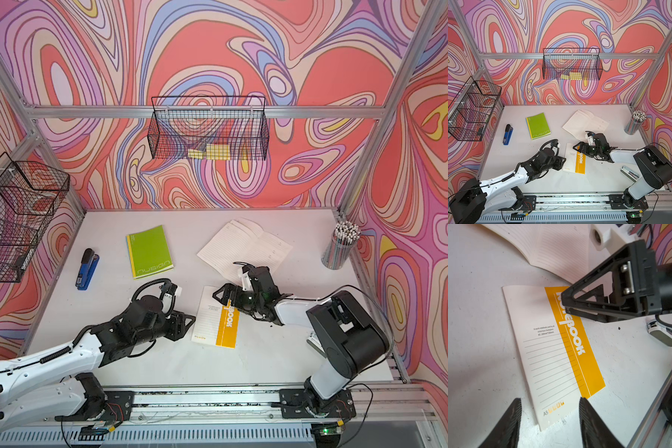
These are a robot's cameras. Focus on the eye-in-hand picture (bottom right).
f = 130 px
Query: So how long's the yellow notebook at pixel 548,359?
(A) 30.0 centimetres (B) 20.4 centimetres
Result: (B) 20.4 centimetres
